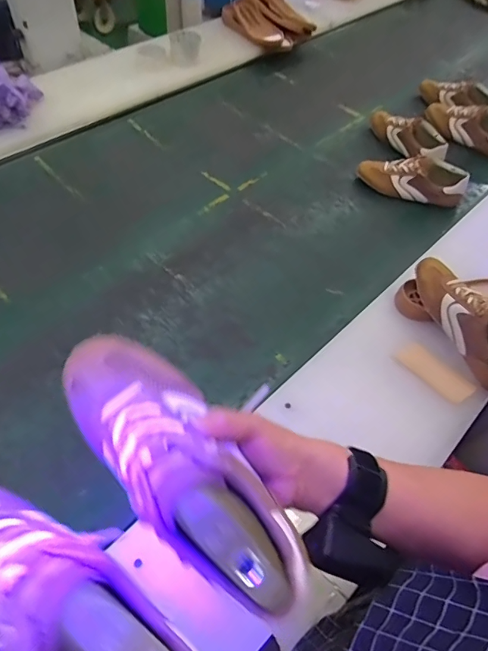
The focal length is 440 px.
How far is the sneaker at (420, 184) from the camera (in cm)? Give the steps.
Edge pixels: (357, 167), (467, 188)
Physical size across the view ≈ 26.5 cm
Apparent size = sqrt((467 - 357)^2 + (188 - 167)^2) = 112 px
Distance from the camera = focal length * physical size / apparent size = 440 * 26.5 / 112 = 104.1 cm
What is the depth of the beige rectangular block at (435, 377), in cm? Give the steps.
Edge pixels: (401, 348), (468, 398)
Physical size across the view ≈ 13.1 cm
Apparent size = sqrt((468 - 401)^2 + (398 - 348)^2) = 84 px
Distance from the camera = focal length * physical size / apparent size = 440 * 13.1 / 84 = 68.6 cm
